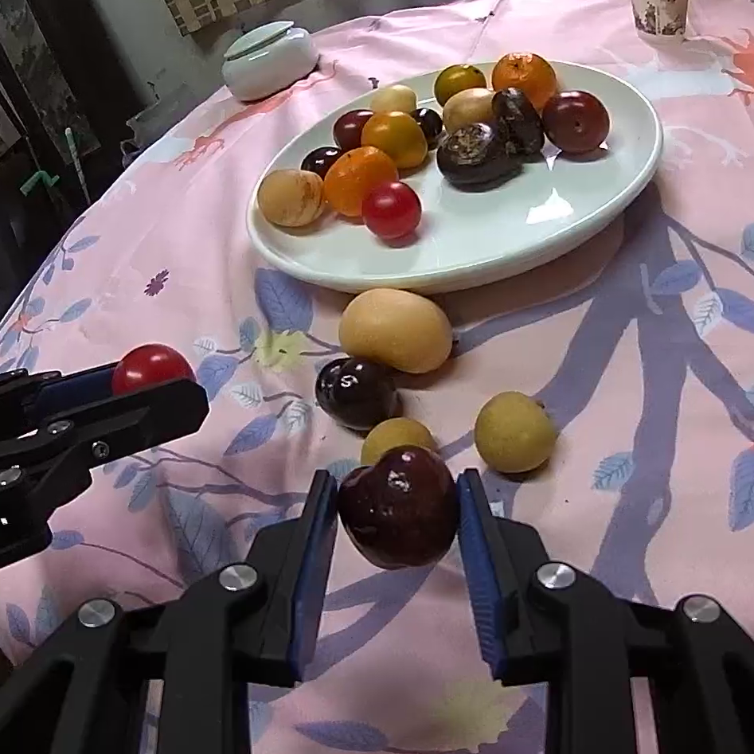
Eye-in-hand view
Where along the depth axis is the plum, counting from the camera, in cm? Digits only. 10.8
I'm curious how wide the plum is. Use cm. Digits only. 2.8
